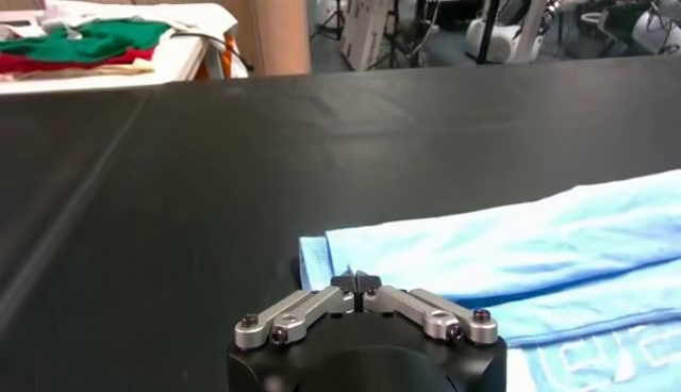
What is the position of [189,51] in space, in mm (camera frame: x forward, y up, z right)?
(661, 278, -290)

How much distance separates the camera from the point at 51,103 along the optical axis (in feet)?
1.641

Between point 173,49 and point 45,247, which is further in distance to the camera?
point 173,49

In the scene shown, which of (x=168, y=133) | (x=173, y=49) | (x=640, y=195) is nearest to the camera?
(x=640, y=195)

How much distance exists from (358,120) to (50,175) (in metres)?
0.341

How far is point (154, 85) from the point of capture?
535mm

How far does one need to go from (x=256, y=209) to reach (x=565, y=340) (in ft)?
0.807

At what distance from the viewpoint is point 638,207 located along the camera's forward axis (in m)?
0.287

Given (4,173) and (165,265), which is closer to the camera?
(165,265)

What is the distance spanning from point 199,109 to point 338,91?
0.629 feet

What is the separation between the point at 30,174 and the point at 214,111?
0.682 ft

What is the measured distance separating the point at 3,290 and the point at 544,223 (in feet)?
1.354

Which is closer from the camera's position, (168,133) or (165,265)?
(165,265)

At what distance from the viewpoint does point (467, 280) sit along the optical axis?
24.0 cm

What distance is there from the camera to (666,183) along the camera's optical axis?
307 millimetres

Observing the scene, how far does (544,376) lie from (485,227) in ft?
0.362

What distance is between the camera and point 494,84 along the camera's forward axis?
49.5 centimetres

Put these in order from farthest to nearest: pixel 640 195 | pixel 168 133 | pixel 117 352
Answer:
pixel 168 133, pixel 640 195, pixel 117 352

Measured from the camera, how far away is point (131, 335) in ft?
0.736

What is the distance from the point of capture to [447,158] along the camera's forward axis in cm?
36.3

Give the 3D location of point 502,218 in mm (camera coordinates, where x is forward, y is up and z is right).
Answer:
(280, -17, 129)

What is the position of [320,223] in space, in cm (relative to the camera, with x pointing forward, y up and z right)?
(29.7, -2.1, -1.8)

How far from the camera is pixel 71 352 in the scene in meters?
0.218
